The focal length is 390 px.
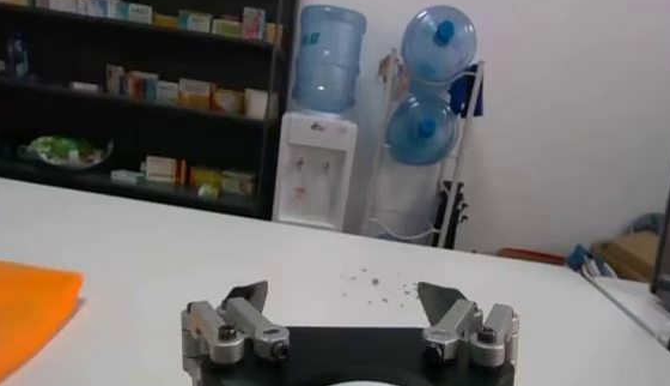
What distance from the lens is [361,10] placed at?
1.75 m

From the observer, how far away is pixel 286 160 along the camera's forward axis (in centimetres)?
157.4

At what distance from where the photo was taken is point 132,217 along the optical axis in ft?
1.96

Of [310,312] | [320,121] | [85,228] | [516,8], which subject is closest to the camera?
[310,312]

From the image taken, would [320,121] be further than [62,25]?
No

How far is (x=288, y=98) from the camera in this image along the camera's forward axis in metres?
1.81

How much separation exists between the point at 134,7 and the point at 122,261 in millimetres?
1575

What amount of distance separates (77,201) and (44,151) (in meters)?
1.43

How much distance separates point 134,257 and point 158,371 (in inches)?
8.27

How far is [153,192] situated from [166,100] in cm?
42.2

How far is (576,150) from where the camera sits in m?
1.90

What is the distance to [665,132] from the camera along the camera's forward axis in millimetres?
1859

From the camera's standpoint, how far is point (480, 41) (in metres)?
1.78

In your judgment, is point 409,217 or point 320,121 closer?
point 320,121

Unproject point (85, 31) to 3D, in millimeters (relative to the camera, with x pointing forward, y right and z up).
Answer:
(1816, -1181, 761)

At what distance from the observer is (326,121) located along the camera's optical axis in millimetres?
1526

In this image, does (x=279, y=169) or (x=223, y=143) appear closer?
(x=279, y=169)

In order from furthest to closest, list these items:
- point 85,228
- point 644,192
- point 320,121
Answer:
point 644,192, point 320,121, point 85,228

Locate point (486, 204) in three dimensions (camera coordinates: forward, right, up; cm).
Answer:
(198.7, 76.0, -5.7)

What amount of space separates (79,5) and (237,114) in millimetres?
781

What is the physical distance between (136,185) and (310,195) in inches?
31.69

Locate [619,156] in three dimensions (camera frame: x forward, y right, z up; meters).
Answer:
(1.896, 1.359, 0.174)

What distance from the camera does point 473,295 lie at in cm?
51.8
